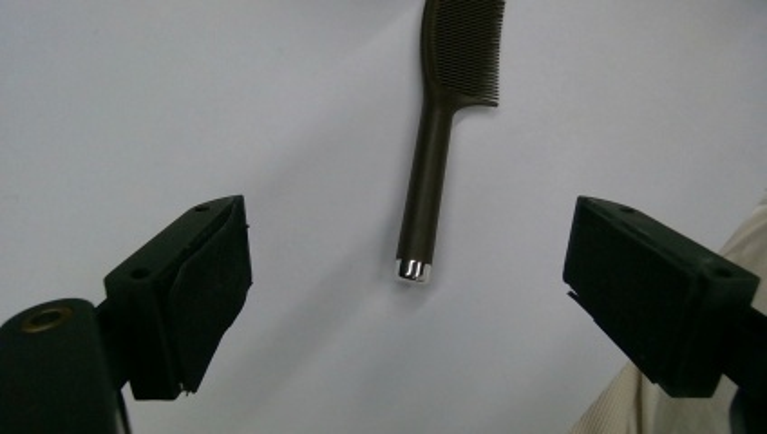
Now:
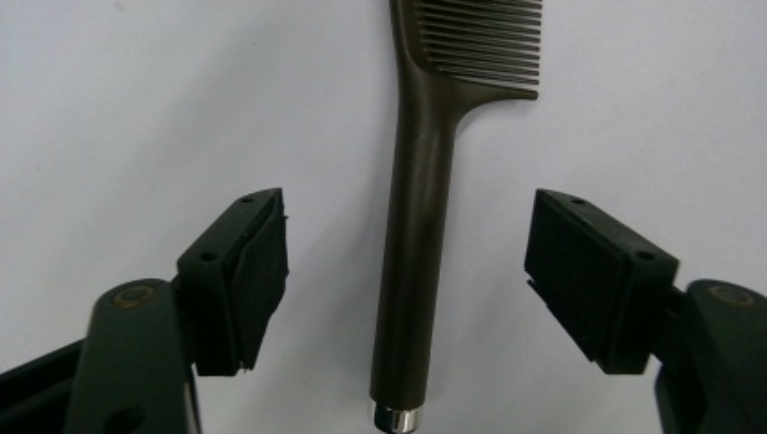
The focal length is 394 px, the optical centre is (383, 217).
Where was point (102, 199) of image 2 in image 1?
[246, 140]
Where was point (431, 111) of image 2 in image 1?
[440, 103]
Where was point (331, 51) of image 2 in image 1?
[387, 79]
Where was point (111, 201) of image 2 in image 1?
[251, 142]
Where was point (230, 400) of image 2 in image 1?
[297, 274]
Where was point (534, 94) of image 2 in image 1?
[496, 104]
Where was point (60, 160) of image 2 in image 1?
[229, 117]
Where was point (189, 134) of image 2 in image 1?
[303, 111]
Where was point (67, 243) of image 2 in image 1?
[219, 162]
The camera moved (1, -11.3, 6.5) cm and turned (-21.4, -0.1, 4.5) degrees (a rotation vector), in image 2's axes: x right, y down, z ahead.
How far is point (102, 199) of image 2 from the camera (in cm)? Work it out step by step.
In image 1: (246, 140)
Lens distortion: small
With the camera's turn undone = (246, 140) rotated by (21.4, 0.1, -4.5) degrees = (213, -19)
Disparity in y = -19 - 199 = -218 px
Pixels from centre = -19 - 217 = -236 px
Depth = (focal length · move down - pixels from centre · move ahead) / disparity = (394 · (-11.3) - (-236) · 6.5) / (-218) = (-4452.2 - (-1534)) / (-218) = -2918.2 / (-218) = 13.4 cm
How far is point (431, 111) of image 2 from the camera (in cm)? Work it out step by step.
In image 1: (440, 103)
Lens distortion: small
With the camera's turn undone = (440, 103) rotated by (21.4, 0.1, -4.5) degrees = (435, -91)
Disparity in y = -91 - 111 = -202 px
Pixels from centre = -91 - 217 = -308 px
Depth = (focal length · move down - pixels from centre · move ahead) / disparity = (394 · (-11.3) - (-308) · 6.5) / (-202) = (-4452.2 - (-2002)) / (-202) = -2450.2 / (-202) = 12.1 cm
